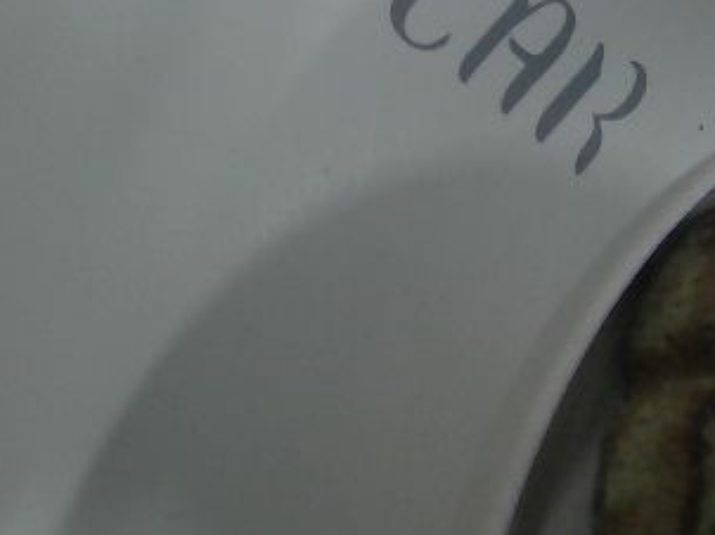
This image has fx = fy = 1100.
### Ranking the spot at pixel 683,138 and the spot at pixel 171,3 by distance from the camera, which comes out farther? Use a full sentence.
Comparing how far the spot at pixel 683,138 and the spot at pixel 171,3 are from the camera, the farther is the spot at pixel 683,138.

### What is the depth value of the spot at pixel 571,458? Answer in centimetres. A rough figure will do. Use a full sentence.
The camera's distance to the spot at pixel 571,458 comes out to 17 cm.

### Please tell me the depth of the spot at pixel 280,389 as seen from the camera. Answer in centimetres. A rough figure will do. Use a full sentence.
The camera is separated from the spot at pixel 280,389 by 18 cm.

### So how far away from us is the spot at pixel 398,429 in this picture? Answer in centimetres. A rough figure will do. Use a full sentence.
By my estimate, the spot at pixel 398,429 is 20 cm from the camera.

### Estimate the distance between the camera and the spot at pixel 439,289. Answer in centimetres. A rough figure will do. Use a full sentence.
The spot at pixel 439,289 appears at a camera distance of 20 cm.

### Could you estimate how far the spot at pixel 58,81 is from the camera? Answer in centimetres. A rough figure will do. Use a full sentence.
The spot at pixel 58,81 lies at roughly 17 cm from the camera.

